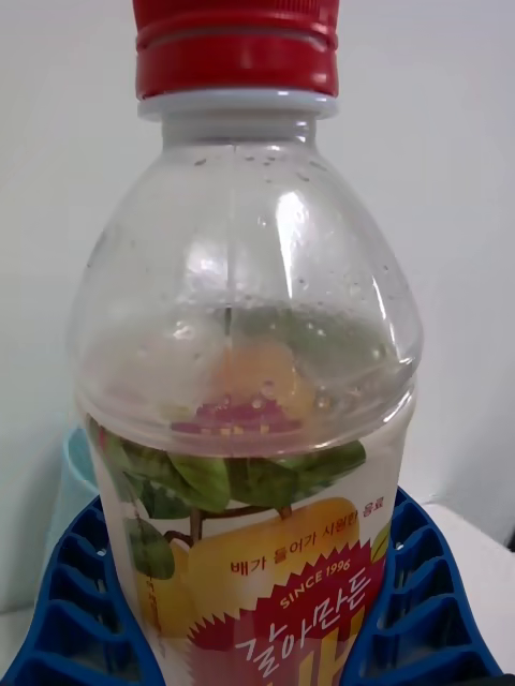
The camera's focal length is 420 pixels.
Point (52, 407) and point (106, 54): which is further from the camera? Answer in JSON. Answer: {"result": "point (52, 407)"}
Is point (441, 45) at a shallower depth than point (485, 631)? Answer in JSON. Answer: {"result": true}
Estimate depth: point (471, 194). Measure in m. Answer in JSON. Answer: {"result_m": 0.600}
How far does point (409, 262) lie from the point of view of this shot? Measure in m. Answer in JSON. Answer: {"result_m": 0.580}
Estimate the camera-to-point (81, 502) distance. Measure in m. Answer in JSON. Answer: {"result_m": 0.282}
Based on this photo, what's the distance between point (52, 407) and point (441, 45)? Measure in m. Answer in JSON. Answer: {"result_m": 0.561}
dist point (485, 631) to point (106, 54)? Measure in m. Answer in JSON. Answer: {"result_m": 0.792}
